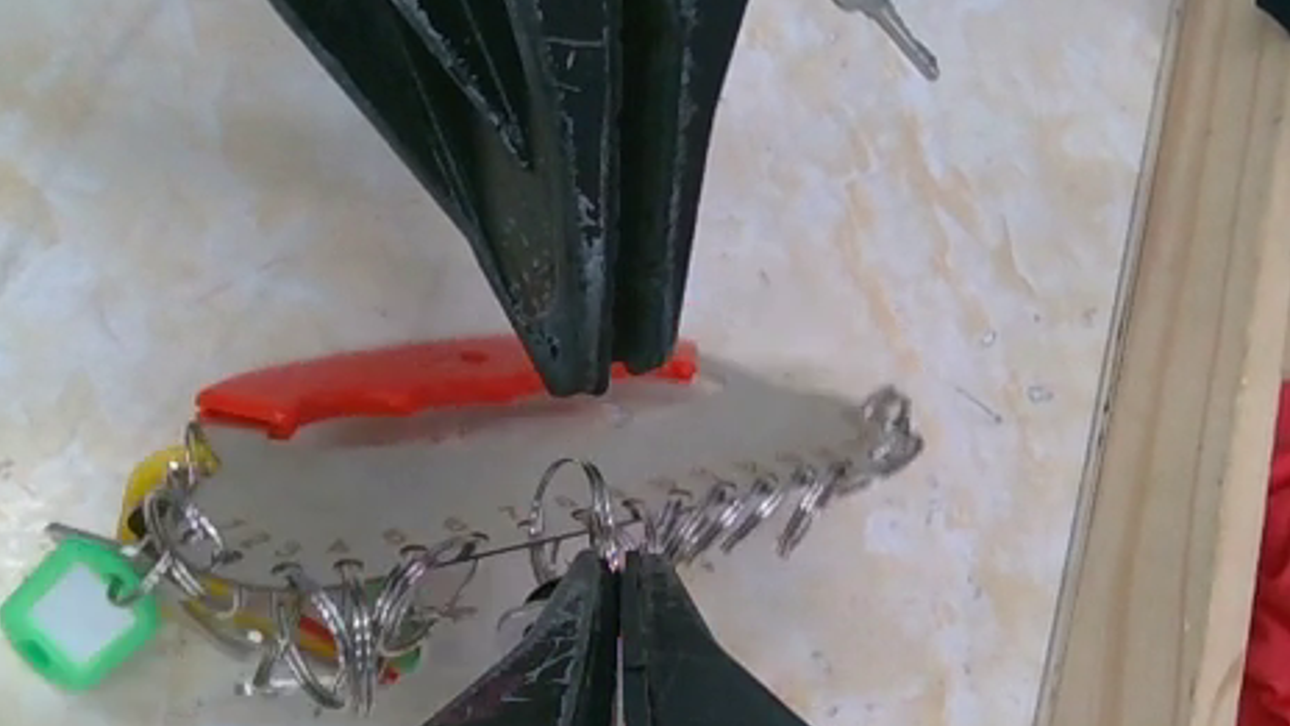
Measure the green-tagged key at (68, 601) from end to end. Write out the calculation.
Real span ≈ 2.2 cm
Edge pixels: (37, 570), (125, 658)
Span in the image = √((125 − 37)² + (658 − 570)²) = 124 px
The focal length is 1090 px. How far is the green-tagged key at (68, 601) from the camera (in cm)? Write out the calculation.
Distance = focal length × real span ÷ span in the image = 1090 × 2.2 ÷ 124 = 19.3 cm
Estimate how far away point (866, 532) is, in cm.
30.0
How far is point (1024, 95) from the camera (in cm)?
35.8
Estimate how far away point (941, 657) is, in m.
0.30
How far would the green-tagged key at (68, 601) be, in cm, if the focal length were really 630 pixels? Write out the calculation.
Distance = focal length × real span ÷ span in the image = 630 × 2.2 ÷ 124 = 11.2 cm
